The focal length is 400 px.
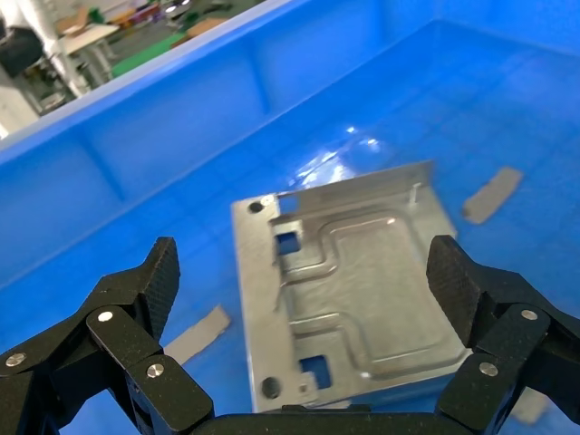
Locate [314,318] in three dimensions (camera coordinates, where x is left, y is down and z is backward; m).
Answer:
(-0.014, 0.058, -0.226)

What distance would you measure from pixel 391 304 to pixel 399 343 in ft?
0.07

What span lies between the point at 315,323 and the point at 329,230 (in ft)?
0.21

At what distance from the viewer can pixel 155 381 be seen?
83 mm

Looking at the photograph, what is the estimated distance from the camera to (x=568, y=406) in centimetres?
10.3

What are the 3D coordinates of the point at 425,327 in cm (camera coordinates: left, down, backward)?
(-7.2, 5.9, -21.3)

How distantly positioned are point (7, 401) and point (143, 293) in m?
0.04

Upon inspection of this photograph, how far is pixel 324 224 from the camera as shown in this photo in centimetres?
26.4

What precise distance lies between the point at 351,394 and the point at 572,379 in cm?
11.5

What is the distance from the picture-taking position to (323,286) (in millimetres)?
238

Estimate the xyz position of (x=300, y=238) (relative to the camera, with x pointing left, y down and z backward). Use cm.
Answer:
(-0.7, 1.4, -25.9)

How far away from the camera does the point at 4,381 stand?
83 mm

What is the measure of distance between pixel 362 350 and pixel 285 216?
0.10 meters

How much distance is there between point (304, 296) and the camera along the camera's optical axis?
0.773ft

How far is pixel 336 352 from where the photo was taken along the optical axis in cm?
21.2

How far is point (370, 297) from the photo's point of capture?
0.23 m

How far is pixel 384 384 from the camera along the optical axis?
198mm
